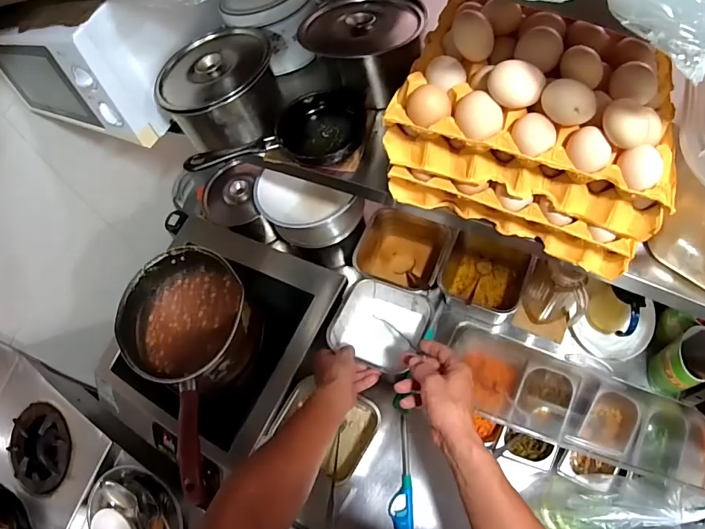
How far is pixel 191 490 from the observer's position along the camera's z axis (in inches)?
20.93

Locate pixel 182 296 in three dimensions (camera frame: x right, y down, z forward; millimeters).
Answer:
(-303, 59, 780)

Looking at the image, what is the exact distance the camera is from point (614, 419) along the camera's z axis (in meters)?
0.702

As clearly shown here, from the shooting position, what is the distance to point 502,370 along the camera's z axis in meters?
0.745

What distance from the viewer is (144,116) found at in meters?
0.621

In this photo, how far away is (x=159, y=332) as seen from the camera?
752 mm

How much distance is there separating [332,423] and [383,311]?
0.891 feet

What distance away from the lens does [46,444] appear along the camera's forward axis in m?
0.854

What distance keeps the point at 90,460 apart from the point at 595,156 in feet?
3.452

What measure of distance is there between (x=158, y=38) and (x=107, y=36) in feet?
0.271

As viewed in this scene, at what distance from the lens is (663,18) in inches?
7.07

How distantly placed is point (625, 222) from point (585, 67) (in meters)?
0.151

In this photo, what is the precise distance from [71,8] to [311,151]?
405 mm

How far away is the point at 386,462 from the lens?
0.755 m

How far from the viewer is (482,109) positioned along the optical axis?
14.95 inches

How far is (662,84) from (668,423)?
59.7 centimetres

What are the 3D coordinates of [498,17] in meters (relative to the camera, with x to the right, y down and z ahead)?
(0.147, -0.243, 0.391)

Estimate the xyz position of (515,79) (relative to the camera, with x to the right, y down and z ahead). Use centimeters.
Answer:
(13.7, -15.3, 34.3)
